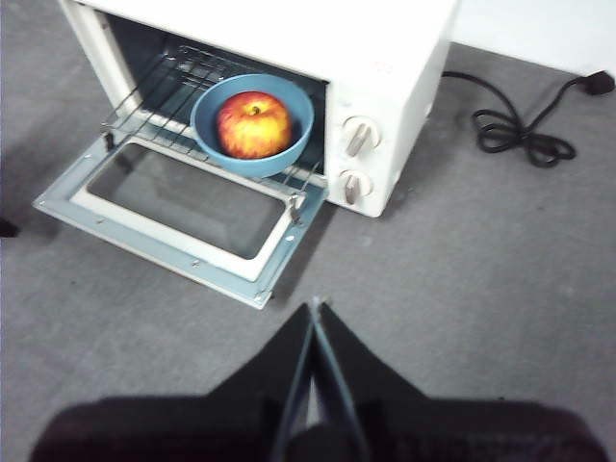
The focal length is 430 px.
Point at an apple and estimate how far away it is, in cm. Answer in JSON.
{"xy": [253, 120], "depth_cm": 41.2}
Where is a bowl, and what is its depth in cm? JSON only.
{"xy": [279, 87], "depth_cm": 43.6}
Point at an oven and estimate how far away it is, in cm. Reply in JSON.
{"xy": [141, 190], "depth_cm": 55.0}
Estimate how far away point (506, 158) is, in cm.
58.9
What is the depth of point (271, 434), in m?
0.07
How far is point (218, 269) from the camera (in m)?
0.44
